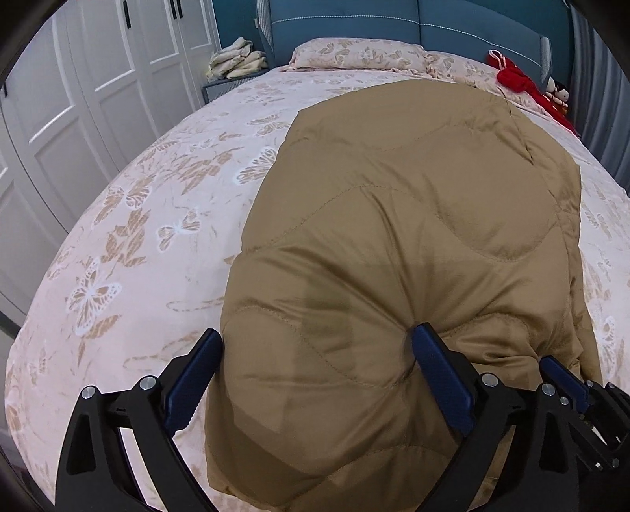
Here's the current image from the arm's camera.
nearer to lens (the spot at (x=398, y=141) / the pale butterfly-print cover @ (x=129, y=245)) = the spot at (x=398, y=141)
